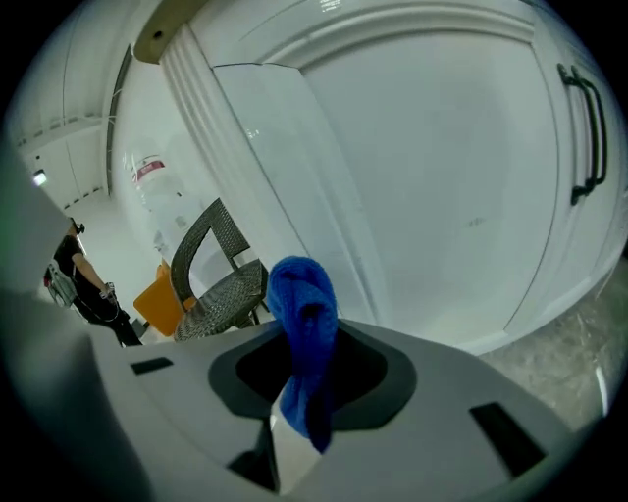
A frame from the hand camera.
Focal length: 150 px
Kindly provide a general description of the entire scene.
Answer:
A wide-angle camera looks over a grey and black gripper with a blue cloth at its tip, facing white panelled cabinetry with dark handles. To the left, a dark woven chair and an orange seat stand in a bright white room. A person in dark clothing is visible at the far left.
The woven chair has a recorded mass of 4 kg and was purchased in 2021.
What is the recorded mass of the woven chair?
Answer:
4 kg
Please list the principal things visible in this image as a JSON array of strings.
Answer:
["cloth", "gripper", "cabinet doors", "dark handles", "fluted post", "woven chair", "orange seat", "person", "floor"]
How far would I have to move to get from the fluted corner post located at x=227, y=126 to the white panelled cabinet door located at x=442, y=177 in a straight line, in meters?
Answer:
0.152 m
Farther one, the fluted corner post located at x=227, y=126 or the point at x=268, y=239?
Answer:
the point at x=268, y=239
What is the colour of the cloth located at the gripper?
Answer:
Blue
